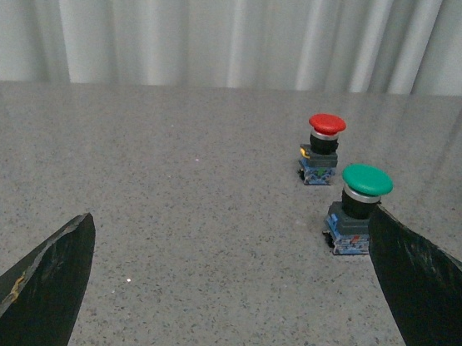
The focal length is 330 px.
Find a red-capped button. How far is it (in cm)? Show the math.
Pixel: (327, 125)
Edge pixels: (309, 120), (343, 128)
Size in the image = sqrt((343 - 309)**2 + (128 - 120)**2) = 35 px
True size ~ 3.6 cm
Distance from the camera = focal length * true size / size in the image = 330 * 3.6 / 35 = 33.9 cm
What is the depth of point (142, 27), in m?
0.63
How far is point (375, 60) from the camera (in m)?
0.65
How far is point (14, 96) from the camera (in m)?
0.61
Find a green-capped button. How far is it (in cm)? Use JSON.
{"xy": [368, 180], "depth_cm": 26.1}
